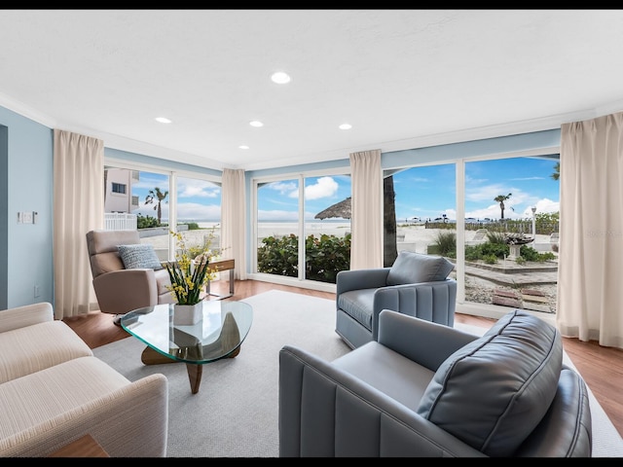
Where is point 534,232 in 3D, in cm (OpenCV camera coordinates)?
(264, -2, 331)

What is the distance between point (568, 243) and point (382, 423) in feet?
10.8

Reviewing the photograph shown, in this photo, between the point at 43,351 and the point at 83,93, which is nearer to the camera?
the point at 43,351

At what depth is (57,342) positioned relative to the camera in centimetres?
161

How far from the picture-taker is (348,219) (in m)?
4.71

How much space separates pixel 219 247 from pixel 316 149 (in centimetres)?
274

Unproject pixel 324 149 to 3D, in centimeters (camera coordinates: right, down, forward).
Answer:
(20, -130, 434)

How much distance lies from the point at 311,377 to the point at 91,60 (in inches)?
96.9

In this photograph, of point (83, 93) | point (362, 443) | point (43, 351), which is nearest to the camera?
point (362, 443)

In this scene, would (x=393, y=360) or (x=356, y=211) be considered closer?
(x=393, y=360)

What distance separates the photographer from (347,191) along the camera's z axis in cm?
471

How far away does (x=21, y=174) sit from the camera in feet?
9.55

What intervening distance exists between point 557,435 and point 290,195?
4.89m

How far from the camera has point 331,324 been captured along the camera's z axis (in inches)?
124

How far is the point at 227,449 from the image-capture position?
4.71 feet

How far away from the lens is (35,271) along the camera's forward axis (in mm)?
3078

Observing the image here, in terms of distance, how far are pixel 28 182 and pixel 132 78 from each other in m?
1.94

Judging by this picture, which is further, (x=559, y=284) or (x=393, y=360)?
(x=559, y=284)

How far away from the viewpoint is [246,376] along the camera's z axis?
82.7 inches

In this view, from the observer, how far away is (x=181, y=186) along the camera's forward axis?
4852 mm

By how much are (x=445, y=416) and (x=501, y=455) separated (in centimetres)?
14

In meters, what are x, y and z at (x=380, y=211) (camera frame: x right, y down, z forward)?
(1.00, -0.32, 4.09)

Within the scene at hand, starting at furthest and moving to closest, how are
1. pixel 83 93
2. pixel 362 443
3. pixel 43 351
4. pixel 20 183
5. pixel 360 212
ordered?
1. pixel 360 212
2. pixel 20 183
3. pixel 83 93
4. pixel 43 351
5. pixel 362 443
